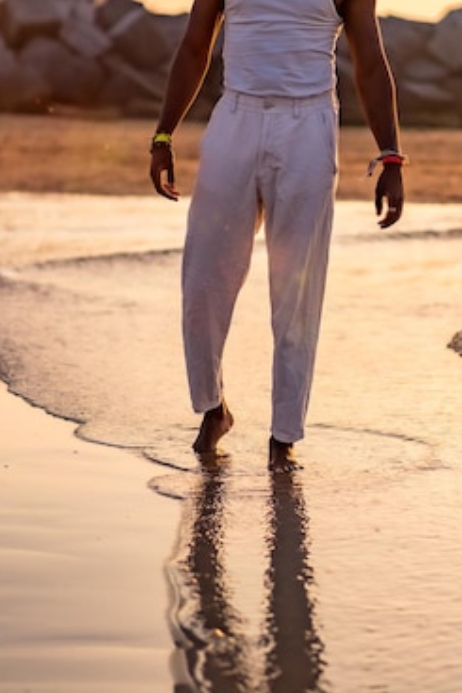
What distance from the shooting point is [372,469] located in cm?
487

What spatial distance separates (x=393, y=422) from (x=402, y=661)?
2283mm

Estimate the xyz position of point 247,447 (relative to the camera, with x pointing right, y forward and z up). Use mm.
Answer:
(46, 5211, -272)

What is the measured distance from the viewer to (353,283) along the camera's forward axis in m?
8.93

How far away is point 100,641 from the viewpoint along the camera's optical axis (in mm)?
3324

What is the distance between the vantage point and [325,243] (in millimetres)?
4973

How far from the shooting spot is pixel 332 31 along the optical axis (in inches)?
193

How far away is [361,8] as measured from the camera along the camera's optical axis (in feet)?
15.9

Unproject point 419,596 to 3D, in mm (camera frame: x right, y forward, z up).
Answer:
(357, 3656, -473)

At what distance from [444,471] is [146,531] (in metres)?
0.99

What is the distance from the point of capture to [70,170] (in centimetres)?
1698

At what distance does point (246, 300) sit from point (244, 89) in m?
3.27

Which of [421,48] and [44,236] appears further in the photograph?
[421,48]

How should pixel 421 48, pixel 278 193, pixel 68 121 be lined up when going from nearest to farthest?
pixel 278 193, pixel 68 121, pixel 421 48

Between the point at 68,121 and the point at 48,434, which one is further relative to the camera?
the point at 68,121

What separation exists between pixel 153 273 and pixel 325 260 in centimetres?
427

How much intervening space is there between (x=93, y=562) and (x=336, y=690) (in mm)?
868

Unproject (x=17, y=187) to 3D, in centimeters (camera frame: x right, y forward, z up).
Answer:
(-170, 1533, 127)

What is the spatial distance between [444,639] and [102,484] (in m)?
1.41

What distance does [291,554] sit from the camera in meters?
3.99

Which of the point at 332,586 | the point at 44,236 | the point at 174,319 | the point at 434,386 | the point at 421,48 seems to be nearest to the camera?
the point at 332,586

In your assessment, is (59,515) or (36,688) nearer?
(36,688)

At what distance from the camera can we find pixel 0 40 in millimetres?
25649
